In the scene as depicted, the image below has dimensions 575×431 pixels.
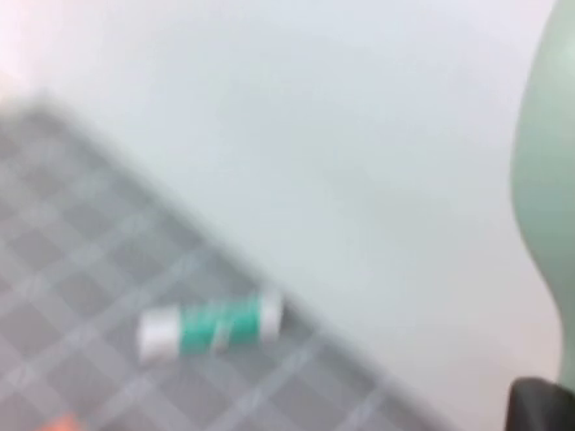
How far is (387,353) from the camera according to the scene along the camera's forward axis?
17.92 inches

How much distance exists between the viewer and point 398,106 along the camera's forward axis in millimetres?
372

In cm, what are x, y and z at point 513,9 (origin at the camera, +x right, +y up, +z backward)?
(8.9, 8.1, -31.3)

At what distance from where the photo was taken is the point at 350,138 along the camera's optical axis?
15.79 inches

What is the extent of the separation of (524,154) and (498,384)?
0.320 metres

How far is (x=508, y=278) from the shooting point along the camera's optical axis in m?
0.374

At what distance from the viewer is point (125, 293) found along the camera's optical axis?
0.462 m

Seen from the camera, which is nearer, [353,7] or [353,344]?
[353,7]

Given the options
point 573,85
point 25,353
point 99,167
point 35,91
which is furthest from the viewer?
point 35,91

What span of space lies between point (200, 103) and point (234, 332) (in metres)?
0.137

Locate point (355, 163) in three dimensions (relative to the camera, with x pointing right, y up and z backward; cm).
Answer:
(3.5, 2.7, -40.6)

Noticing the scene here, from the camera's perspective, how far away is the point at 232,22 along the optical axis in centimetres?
42.2

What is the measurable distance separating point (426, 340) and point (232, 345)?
10.8 centimetres

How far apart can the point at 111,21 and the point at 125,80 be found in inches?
1.48

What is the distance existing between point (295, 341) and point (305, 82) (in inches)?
5.90

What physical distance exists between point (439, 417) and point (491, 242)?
115mm

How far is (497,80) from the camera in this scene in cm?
33.2

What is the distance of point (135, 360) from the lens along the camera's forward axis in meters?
0.431

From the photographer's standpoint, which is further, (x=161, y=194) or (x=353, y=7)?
(x=161, y=194)

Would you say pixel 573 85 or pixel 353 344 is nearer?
pixel 573 85

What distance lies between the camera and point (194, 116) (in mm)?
478

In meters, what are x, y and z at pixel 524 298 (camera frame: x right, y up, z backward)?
(0.112, -0.039, -0.372)

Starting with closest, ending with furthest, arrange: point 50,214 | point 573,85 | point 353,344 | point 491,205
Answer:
point 573,85 → point 491,205 → point 353,344 → point 50,214
